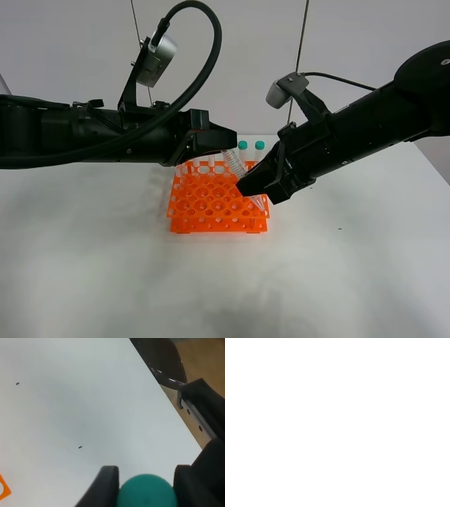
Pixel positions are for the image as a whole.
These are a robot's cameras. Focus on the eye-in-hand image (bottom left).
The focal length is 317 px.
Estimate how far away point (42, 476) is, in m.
0.314
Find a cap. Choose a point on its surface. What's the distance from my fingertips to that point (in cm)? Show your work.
Where the fingertips would meet: at (146, 488), depth ≈ 12.4 cm
Cap: at (147, 505), depth ≈ 10.4 cm
Ahead = object depth − fingertip depth = 10.4 − 12.4 = -2.0 cm
Right of the fingertips ≈ 0.0 cm
Down from the fingertips ≈ 0.1 cm
Total distance = √(ahead² + right² + down²) = √((-2.0)² + 0.0² + 0.1²) = 2.0 cm
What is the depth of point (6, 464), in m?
0.298
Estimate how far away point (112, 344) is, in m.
0.494
